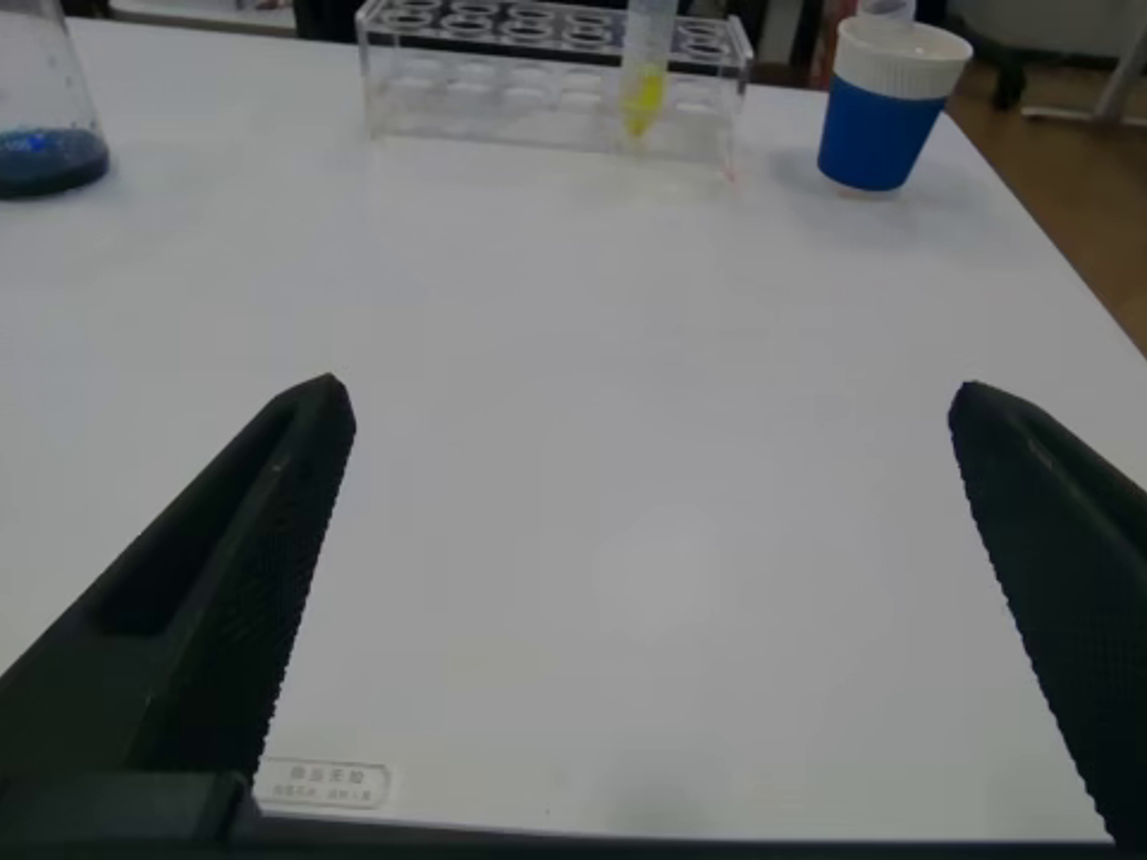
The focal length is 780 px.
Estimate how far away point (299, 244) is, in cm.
40.1
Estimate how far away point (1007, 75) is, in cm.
271.1
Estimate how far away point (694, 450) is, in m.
0.32
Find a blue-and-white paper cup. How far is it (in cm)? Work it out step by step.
Pixel: (899, 60)
Edges: (830, 96), (939, 114)
Size in the image = √((939 − 830)² + (114 − 96)²) = 110 px
Physical size ≈ 6.4 cm
Distance from the camera = focal length × physical size ÷ size in the image = 780 × 6.4 ÷ 110 = 45.4 cm
